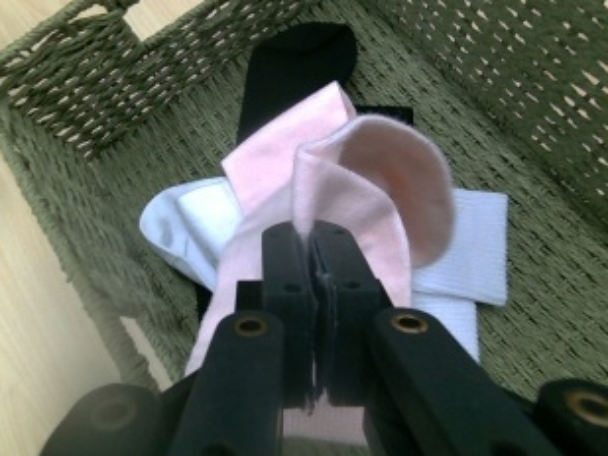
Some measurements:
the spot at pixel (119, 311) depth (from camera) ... 18.7 centimeters
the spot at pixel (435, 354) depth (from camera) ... 6.6 centimeters
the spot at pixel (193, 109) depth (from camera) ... 31.9 centimeters
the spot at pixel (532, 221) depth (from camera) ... 27.7 centimeters
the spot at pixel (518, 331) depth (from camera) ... 26.2 centimeters
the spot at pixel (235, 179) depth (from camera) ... 25.7 centimeters
